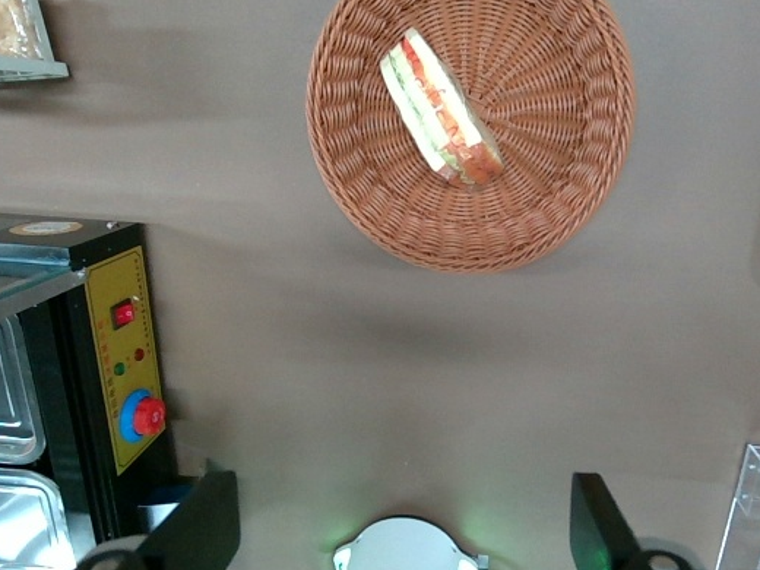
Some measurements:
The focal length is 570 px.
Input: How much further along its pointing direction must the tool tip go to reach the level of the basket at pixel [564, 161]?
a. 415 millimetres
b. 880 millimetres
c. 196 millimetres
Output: a.
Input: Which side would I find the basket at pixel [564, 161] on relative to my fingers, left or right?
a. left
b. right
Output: b.
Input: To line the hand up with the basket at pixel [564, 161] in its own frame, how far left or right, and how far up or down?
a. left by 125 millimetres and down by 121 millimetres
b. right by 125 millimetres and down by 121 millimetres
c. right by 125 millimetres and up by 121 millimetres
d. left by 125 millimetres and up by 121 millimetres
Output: c.
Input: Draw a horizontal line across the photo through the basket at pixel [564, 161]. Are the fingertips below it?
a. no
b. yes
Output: b.
